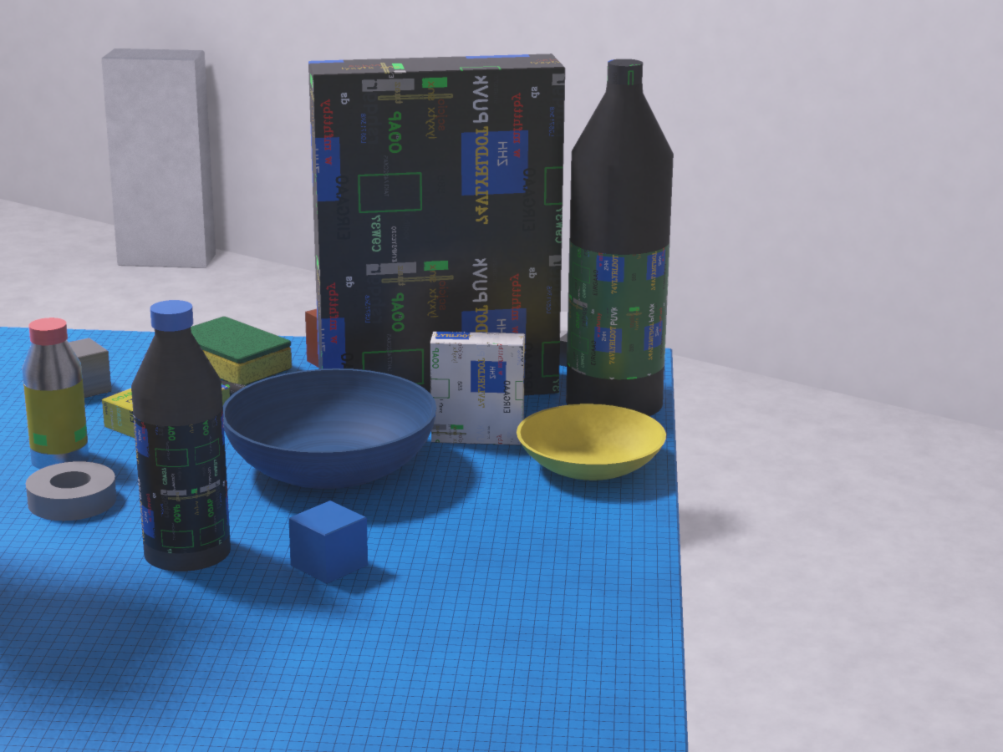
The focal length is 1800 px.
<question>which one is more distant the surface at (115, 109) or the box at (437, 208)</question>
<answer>the surface at (115, 109)</answer>
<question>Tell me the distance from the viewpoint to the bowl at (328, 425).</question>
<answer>5.1 ft</answer>
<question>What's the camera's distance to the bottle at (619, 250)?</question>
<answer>5.0 ft</answer>
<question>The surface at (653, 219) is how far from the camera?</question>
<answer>5.0 ft</answer>
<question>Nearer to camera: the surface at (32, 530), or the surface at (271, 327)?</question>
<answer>the surface at (32, 530)</answer>
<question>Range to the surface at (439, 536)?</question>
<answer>4.5 ft</answer>
